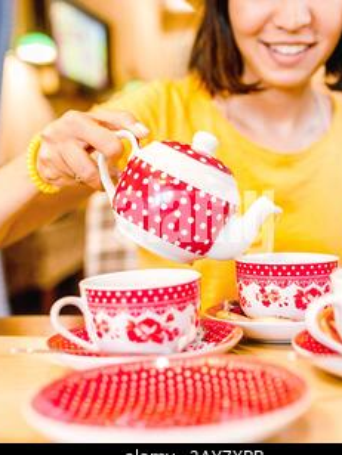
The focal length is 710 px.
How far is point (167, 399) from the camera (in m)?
0.575
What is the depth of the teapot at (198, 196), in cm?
75.1
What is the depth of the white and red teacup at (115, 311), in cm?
72.8
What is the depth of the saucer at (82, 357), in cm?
78.7
